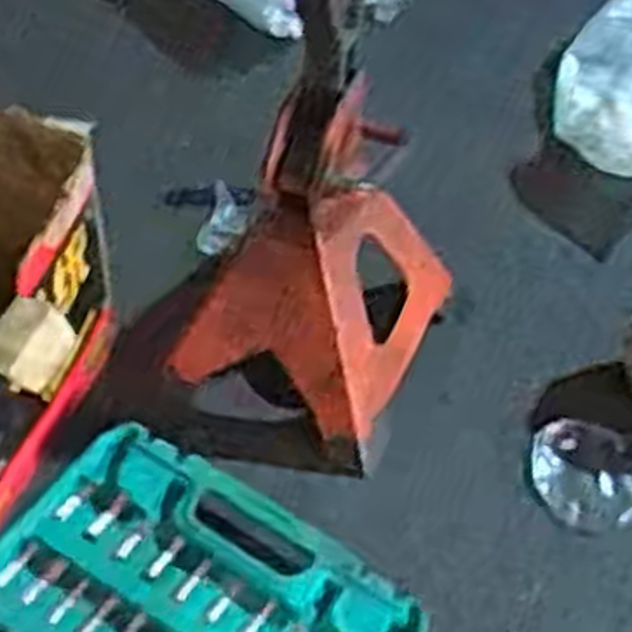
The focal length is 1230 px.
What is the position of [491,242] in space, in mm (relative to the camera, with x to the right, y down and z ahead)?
(146, -61, 1033)

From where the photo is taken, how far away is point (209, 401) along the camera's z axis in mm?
898

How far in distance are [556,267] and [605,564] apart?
0.904 feet

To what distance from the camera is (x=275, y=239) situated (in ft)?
2.678

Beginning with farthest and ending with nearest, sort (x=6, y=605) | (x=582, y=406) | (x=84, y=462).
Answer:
(x=582, y=406) → (x=84, y=462) → (x=6, y=605)

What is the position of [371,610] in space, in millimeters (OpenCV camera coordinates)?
(34, 180, 761)

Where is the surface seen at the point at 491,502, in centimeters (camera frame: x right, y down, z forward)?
(12.0, 12.7, 85.2)

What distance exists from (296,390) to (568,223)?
31.8 cm

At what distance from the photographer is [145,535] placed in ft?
2.605

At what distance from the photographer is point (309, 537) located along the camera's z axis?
0.789 m

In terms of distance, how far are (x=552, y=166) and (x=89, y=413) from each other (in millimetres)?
457

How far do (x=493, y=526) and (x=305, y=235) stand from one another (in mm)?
235

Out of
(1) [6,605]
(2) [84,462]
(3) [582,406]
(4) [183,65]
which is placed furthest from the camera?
(4) [183,65]

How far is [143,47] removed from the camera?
1186mm

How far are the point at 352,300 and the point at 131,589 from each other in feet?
0.777

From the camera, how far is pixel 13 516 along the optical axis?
31.42 inches

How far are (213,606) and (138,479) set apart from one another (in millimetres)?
106

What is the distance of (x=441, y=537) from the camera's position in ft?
2.744

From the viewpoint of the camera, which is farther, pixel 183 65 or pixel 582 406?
pixel 183 65

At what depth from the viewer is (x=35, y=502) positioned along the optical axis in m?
0.805

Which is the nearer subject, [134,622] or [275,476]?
[134,622]

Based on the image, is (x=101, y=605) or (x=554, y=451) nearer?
(x=101, y=605)

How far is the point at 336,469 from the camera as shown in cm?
85.7
